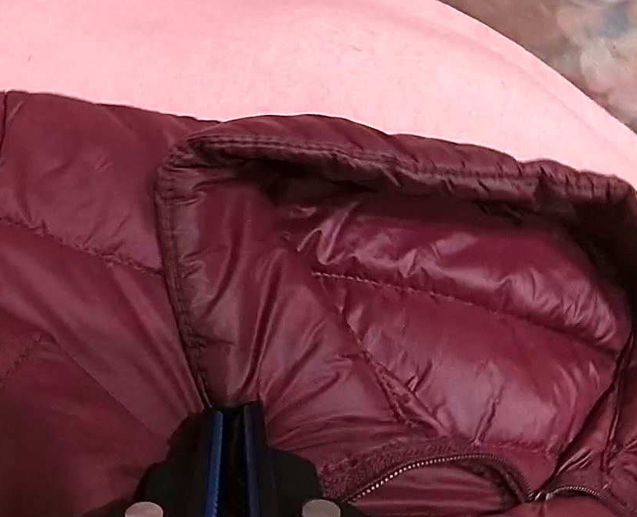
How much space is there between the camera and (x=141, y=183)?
14.4 cm

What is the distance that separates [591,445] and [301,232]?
0.134 m

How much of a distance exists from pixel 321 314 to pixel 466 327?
5.8 cm

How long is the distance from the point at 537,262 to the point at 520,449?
79 mm

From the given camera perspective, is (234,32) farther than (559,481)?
Yes

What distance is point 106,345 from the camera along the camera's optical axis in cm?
11.5

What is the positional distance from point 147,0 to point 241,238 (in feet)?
0.646

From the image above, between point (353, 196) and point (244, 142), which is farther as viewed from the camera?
point (353, 196)

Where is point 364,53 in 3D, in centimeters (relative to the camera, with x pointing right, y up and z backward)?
(2.9, 11.3, -24.8)

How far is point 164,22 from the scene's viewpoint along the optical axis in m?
0.233

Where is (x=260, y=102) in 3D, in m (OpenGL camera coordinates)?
(-0.025, 0.072, -0.210)

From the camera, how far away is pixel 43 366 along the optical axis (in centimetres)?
10.4

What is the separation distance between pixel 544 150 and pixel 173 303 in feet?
0.758

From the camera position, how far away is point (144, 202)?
0.141m

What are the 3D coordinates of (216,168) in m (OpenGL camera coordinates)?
(-0.032, 0.029, -0.150)

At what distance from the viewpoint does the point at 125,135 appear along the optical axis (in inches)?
6.00

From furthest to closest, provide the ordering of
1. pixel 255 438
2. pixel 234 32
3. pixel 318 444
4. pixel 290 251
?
pixel 234 32 → pixel 290 251 → pixel 318 444 → pixel 255 438

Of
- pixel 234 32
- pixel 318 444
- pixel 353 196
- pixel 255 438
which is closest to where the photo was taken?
pixel 255 438

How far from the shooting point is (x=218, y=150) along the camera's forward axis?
0.147m

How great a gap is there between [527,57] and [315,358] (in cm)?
32.8

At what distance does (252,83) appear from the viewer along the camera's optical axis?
8.50 inches

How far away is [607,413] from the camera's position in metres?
0.158

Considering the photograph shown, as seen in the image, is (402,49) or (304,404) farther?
(402,49)
